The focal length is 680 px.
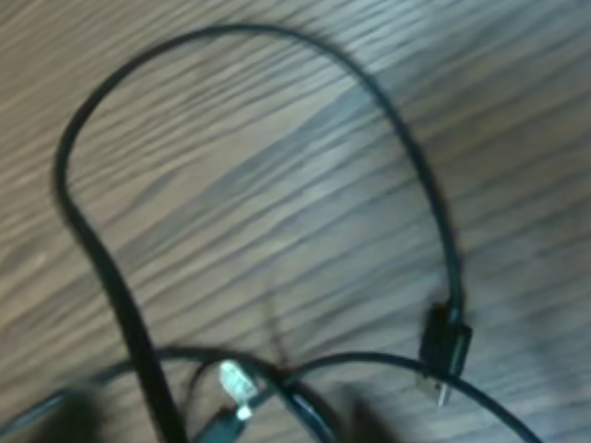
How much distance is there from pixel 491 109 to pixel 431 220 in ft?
0.135

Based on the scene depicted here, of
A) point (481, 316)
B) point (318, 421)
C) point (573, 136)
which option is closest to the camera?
point (573, 136)

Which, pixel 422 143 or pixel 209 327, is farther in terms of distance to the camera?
pixel 209 327

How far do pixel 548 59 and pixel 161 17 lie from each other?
13.1 centimetres

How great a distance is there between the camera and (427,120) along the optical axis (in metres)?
0.225

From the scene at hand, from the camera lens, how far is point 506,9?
211 mm

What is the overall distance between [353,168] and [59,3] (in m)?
0.129

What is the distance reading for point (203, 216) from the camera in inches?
10.00

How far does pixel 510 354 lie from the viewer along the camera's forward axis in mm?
237

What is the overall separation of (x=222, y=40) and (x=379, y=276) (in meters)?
0.100

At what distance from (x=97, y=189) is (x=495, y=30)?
157 mm

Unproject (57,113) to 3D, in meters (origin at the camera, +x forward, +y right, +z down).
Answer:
(0.260, -0.095, -0.043)

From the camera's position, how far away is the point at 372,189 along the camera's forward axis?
0.773ft

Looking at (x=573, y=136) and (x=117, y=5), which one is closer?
(x=573, y=136)

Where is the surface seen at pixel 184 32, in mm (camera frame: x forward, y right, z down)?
(239, -40, -69)

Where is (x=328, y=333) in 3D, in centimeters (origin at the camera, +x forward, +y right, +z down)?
(25.2, 1.1, 4.0)

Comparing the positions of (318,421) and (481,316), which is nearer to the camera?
(481,316)

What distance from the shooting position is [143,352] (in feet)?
0.903

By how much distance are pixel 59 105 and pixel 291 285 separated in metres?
0.115

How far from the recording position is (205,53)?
0.239m

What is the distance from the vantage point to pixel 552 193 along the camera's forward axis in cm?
22.1

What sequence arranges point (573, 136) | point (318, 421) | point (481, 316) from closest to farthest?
point (573, 136), point (481, 316), point (318, 421)

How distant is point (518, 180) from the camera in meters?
0.223
